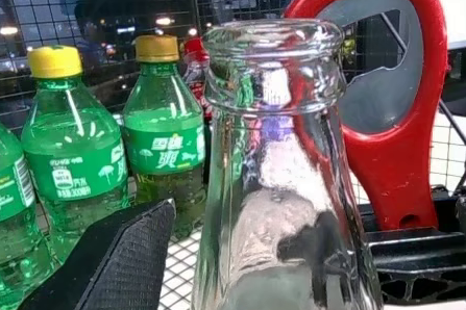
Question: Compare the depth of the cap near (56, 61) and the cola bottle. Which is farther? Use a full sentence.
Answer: In this photo, of the cap near (56, 61) and the cola bottle, the more distant one is the cap.

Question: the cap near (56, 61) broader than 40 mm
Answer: Nope

